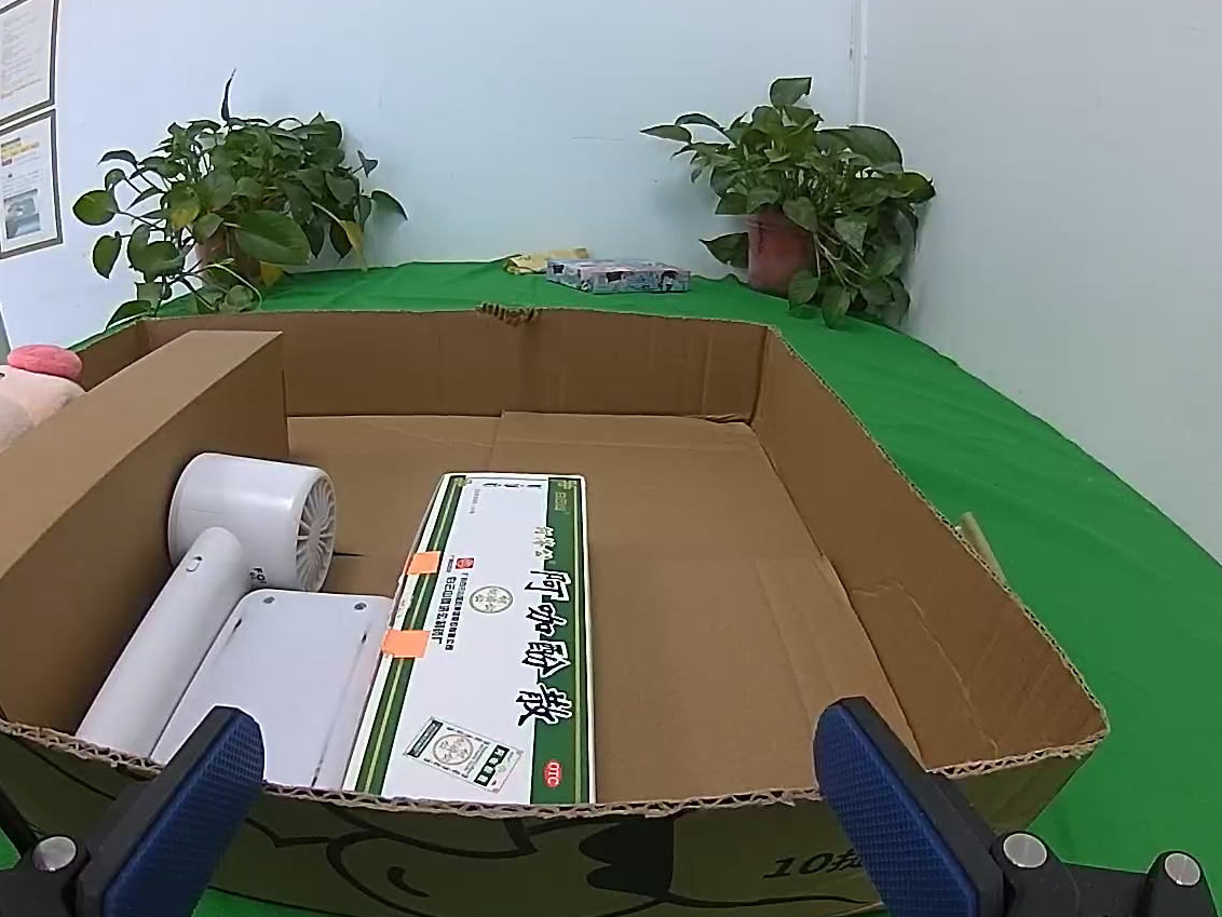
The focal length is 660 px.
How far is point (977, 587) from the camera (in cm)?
17.9
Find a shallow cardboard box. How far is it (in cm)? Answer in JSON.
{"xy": [912, 511], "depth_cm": 22.4}
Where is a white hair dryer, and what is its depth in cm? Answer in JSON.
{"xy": [243, 543], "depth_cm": 23.5}
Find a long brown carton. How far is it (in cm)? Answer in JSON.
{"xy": [103, 479], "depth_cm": 18.8}
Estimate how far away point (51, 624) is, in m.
0.159
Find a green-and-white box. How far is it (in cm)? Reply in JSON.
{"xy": [513, 630], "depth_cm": 19.9}
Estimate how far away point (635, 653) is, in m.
0.247
